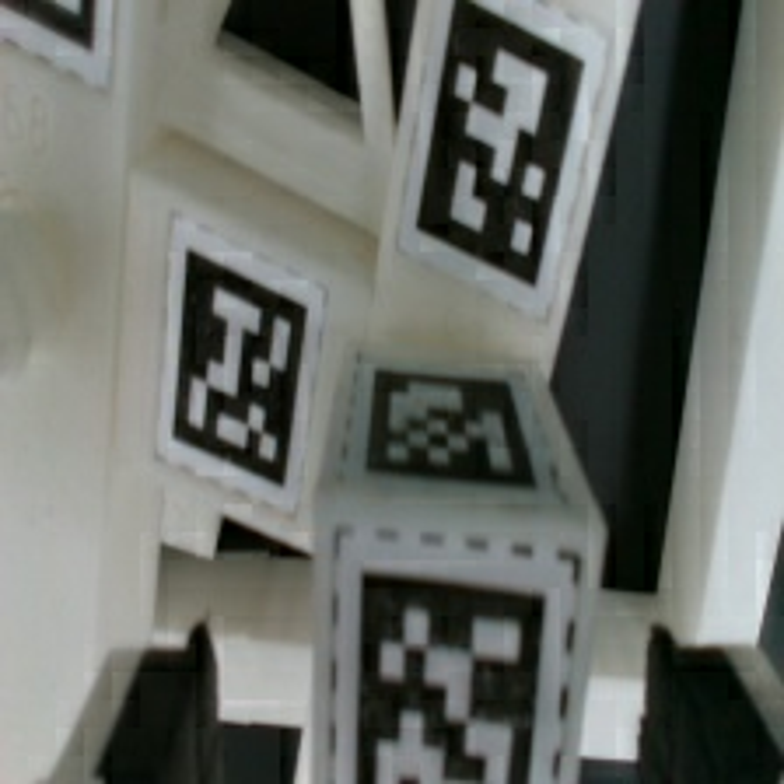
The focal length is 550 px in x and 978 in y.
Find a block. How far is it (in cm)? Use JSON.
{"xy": [78, 36], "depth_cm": 8.4}
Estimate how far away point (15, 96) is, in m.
0.086
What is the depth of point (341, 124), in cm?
9.3
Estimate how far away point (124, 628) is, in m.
0.116
